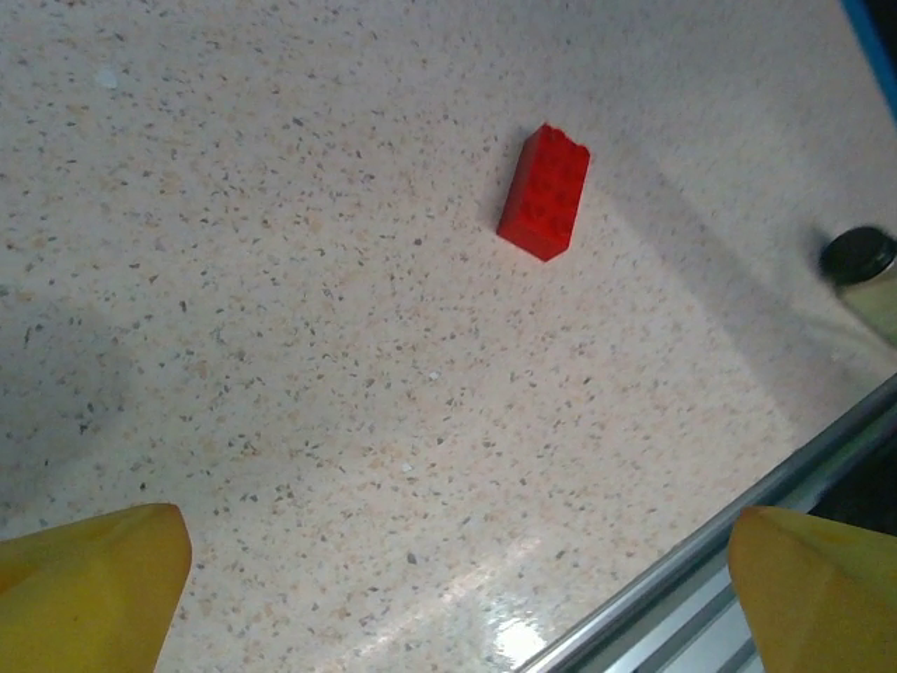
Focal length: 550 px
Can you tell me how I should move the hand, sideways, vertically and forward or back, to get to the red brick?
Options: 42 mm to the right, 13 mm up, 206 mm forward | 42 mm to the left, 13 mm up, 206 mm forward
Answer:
42 mm to the right, 13 mm up, 206 mm forward
